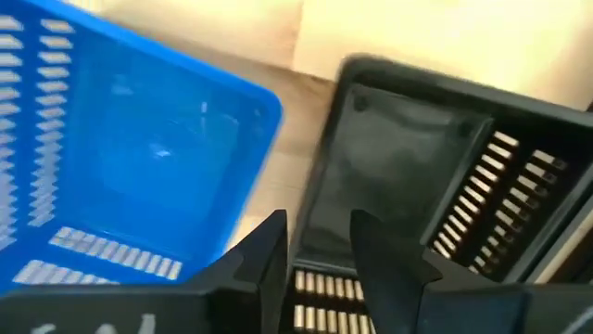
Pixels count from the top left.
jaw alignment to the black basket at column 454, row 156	3.1 inches right and 0.1 inches up
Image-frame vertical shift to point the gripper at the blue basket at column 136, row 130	Up
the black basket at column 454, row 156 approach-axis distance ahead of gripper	2.5 inches
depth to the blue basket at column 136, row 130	6.3 inches
